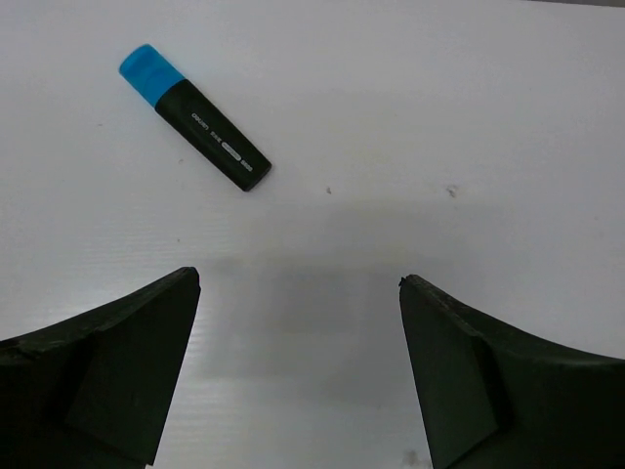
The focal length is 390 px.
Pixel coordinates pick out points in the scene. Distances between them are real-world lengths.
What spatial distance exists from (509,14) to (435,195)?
0.15m

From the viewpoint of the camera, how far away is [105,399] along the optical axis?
0.281ft

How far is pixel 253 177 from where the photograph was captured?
0.23 metres

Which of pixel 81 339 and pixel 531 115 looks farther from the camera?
pixel 531 115

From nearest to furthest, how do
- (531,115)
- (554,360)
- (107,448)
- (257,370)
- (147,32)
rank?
1. (554,360)
2. (107,448)
3. (257,370)
4. (147,32)
5. (531,115)

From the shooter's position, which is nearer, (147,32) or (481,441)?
(481,441)

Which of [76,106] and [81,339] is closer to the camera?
[81,339]

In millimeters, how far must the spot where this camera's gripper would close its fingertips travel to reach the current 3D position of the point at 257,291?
89

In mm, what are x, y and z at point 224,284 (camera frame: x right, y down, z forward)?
(-53, 28, 231)

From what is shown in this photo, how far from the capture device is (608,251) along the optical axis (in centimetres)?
26.1

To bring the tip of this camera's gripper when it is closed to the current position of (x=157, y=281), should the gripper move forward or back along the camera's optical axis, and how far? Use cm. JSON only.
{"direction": "back", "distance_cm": 1.9}

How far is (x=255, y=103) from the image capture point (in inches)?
9.84

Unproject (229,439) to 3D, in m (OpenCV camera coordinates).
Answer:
(-0.048, 0.116, 0.219)

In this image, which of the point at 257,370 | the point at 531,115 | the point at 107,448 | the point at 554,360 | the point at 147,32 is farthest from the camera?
the point at 531,115

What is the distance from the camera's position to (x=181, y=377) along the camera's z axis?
0.726ft

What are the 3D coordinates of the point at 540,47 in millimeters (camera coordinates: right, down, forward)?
(168, -140, 279)

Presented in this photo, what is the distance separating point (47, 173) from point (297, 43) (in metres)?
0.18

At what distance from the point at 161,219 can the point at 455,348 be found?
0.635 ft

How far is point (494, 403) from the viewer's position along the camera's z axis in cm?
7.2

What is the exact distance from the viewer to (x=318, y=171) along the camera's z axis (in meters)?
0.25

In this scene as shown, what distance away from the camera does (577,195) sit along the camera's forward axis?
0.27m

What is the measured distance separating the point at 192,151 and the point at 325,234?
0.323 ft

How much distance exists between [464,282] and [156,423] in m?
0.20

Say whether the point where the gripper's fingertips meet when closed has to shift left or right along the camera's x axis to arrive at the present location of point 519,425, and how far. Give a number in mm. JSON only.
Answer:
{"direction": "right", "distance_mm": 41}

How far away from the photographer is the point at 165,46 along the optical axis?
24.9 centimetres

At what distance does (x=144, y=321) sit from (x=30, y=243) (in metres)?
0.17

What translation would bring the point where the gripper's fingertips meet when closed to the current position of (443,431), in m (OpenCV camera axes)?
(0.040, 0.034, -0.050)
